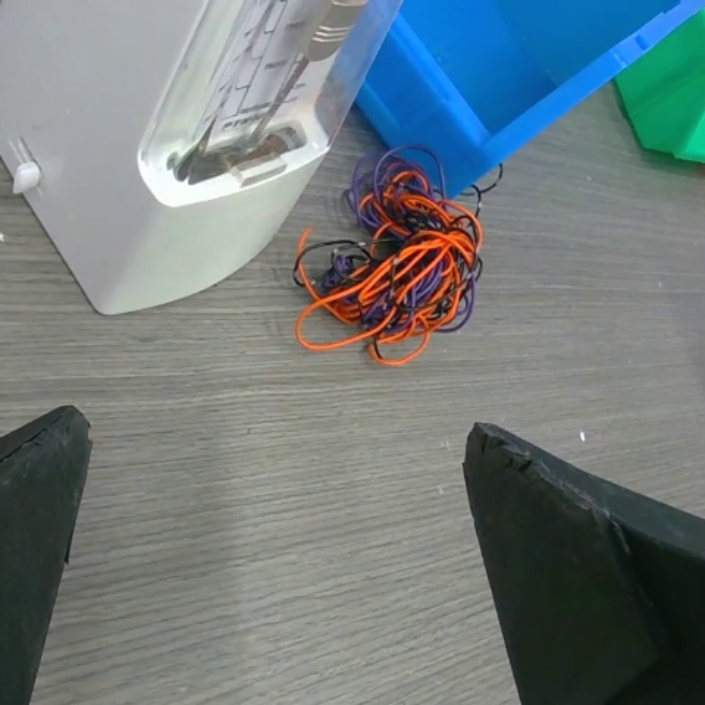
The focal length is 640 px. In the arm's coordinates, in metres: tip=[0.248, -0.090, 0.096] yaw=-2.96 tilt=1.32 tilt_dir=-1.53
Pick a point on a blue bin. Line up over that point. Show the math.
Blue bin: pixel (488, 65)
Spot straight below the gripper: (153, 497)
Error right in the image ~ 0.203 m
Error up in the image ~ 0.307 m
Image right, in the arm's axes = (cos(yaw), sin(yaw)) = (cos(-2.96), sin(-2.96)) = (-0.984, -0.181)
Image up, in the arm's axes = (-sin(yaw), cos(yaw)) = (0.181, -0.984)
Move = error right * image right + error up * image up = 0.203 * (-0.984, -0.181) + 0.307 * (0.181, -0.984) = (-0.144, -0.339) m
New position = tip + move = (0.248, -0.090) + (-0.144, -0.339) = (0.104, -0.429) m
Distance to move = sqrt((-0.144)**2 + (-0.339)**2) = 0.368 m
Lined up already (within 0.02 m)? 0.368 >= 0.02, so no
